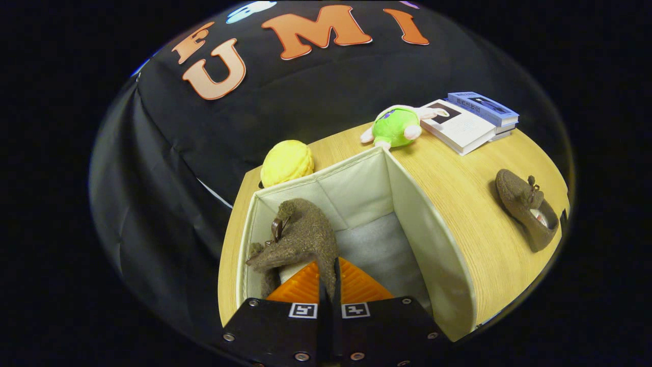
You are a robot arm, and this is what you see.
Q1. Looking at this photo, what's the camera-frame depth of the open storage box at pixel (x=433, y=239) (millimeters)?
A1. ~131 mm.

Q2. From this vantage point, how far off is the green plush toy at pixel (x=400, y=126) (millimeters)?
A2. ~339 mm.

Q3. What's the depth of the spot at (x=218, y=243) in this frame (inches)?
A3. ~28.1 in.

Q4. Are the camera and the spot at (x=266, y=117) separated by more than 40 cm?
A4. Yep.

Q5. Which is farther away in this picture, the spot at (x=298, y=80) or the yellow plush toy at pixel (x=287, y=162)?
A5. The spot at (x=298, y=80).

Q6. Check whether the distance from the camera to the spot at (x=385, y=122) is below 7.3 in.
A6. Nope.

